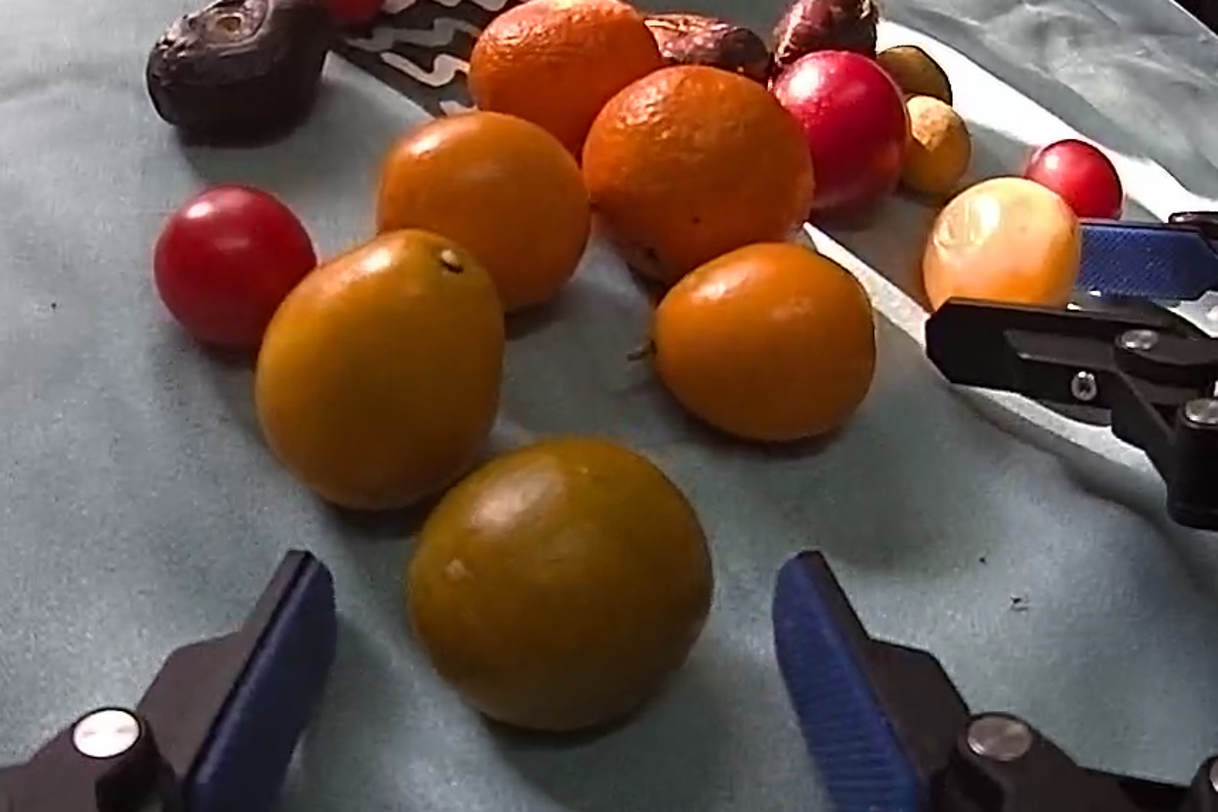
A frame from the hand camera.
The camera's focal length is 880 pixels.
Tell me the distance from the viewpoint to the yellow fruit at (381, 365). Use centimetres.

It's about 11.7 centimetres away.

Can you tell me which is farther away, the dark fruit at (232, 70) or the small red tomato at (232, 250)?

It's the dark fruit.

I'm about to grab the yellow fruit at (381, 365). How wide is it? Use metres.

Around 0.035 metres across.

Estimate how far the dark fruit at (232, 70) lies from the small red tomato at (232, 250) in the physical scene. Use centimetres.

The distance is about 6.3 centimetres.

